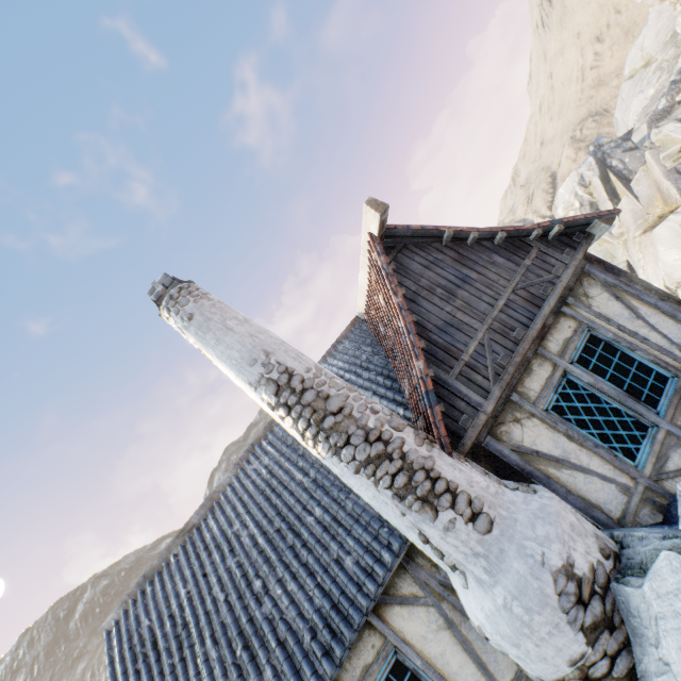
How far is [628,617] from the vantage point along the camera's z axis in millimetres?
3053

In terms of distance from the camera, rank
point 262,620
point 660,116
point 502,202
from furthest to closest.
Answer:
point 502,202, point 660,116, point 262,620

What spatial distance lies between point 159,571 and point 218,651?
2.30 metres

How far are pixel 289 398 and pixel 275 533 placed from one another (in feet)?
8.75

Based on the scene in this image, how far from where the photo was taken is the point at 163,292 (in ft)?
16.5

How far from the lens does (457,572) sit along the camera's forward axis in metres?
3.72

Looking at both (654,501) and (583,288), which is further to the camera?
(583,288)

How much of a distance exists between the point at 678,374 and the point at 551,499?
2.99m

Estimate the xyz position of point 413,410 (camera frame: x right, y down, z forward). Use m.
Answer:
(1.14, 1.09, 5.34)

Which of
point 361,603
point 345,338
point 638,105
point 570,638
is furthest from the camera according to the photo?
point 638,105

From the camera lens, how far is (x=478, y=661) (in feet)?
13.7

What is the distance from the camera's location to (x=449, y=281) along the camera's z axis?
534 cm

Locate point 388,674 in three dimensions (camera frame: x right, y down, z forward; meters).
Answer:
(0.59, 4.08, 4.16)

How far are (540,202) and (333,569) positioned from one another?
53744 mm

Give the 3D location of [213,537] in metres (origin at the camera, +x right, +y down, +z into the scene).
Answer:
(-2.29, 3.56, 6.14)

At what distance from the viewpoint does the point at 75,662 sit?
217 ft

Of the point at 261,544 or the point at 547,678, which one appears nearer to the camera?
the point at 547,678

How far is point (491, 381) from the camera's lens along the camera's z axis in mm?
4703

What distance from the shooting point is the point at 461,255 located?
552 centimetres

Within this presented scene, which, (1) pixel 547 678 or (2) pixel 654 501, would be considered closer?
(1) pixel 547 678

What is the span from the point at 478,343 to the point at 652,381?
252cm

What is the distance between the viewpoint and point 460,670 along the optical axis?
417cm

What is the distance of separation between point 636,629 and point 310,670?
3.34 metres
